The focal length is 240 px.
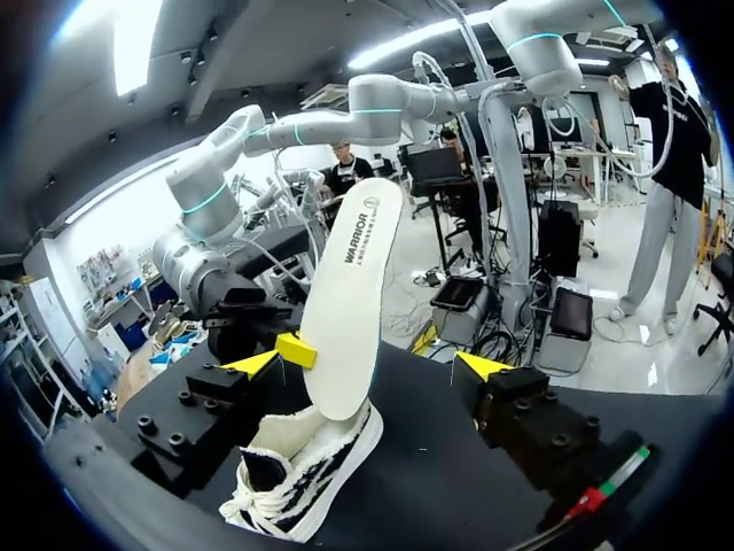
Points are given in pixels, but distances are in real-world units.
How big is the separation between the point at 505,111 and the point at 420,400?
90.0cm

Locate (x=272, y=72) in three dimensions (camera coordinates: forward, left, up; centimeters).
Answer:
(301.6, 174.5, 354.9)

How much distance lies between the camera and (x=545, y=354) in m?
0.770

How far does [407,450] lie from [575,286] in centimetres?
113.0

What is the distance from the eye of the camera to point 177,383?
1.351 feet

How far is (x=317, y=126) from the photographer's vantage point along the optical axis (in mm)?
498

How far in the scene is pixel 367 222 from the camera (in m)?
0.242

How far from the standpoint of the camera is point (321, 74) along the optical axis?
3659 mm

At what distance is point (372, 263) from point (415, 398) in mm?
196

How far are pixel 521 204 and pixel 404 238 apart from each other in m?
2.265

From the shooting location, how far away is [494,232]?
2.118 meters

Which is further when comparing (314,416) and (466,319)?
(466,319)

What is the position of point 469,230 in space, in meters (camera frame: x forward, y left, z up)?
(1.949, -0.863, 0.345)

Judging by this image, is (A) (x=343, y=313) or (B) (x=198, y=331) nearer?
(A) (x=343, y=313)

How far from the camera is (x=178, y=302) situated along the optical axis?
1066mm

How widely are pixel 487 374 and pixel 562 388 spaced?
264 mm

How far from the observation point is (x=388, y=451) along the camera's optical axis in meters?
0.225

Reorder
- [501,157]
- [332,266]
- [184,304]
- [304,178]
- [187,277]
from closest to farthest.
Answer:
[332,266], [187,277], [501,157], [184,304], [304,178]

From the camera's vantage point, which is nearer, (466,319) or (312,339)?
(312,339)

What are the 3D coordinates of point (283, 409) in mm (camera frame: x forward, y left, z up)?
(317, 133, -217)

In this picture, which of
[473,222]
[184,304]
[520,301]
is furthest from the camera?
[473,222]

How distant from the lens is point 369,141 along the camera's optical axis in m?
0.503

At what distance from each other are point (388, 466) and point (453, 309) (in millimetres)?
903
